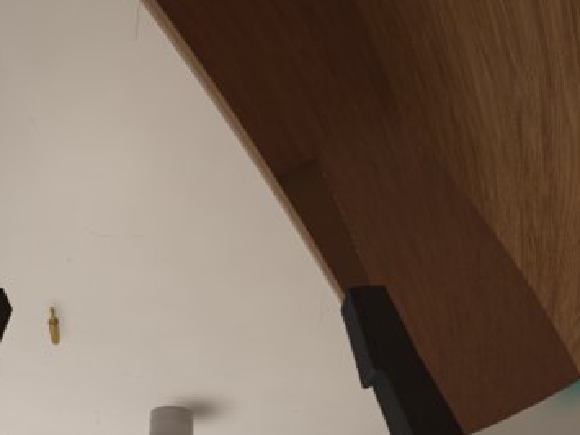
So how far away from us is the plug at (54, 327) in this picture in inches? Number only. 12.3
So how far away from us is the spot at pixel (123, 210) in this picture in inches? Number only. 10.4
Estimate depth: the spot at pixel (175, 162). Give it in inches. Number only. 9.8
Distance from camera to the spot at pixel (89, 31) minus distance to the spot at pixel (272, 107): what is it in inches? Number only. -40.2
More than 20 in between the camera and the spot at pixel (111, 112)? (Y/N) N
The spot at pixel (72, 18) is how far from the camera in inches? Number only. 7.2
